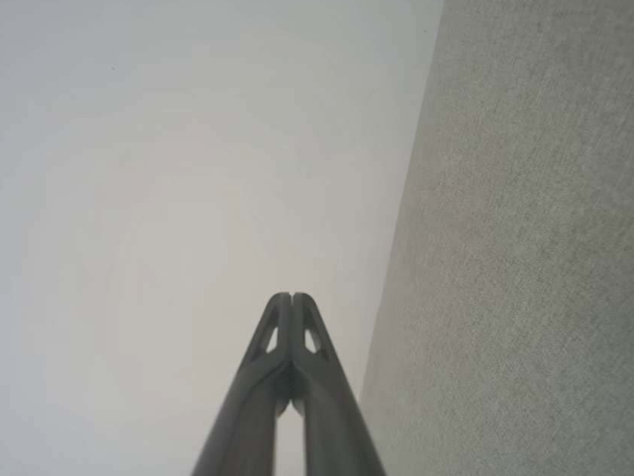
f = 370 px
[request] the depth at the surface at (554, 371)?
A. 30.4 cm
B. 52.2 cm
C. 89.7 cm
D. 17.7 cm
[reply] D.
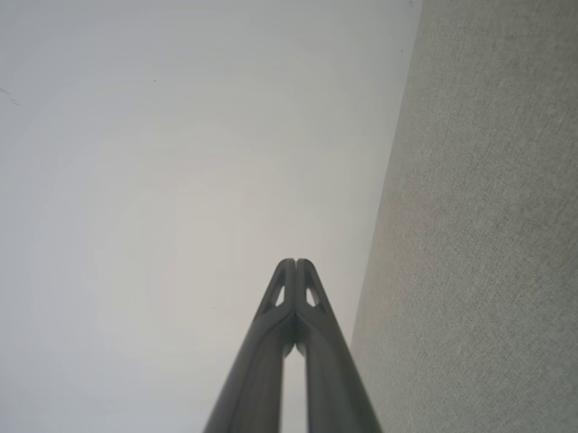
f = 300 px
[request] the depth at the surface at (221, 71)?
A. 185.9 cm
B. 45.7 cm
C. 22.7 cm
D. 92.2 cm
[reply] B.
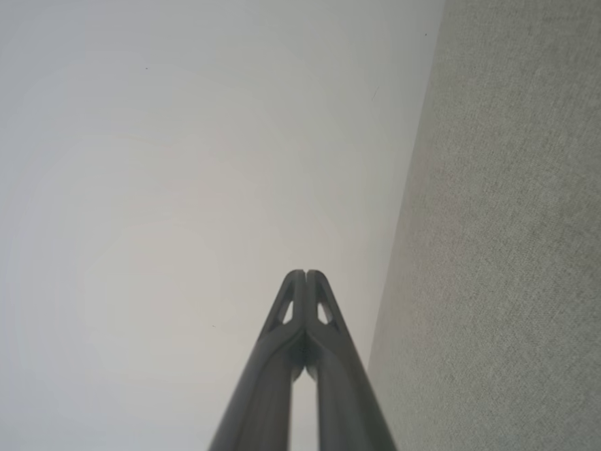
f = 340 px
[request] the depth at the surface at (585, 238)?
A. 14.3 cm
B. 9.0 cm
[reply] A.
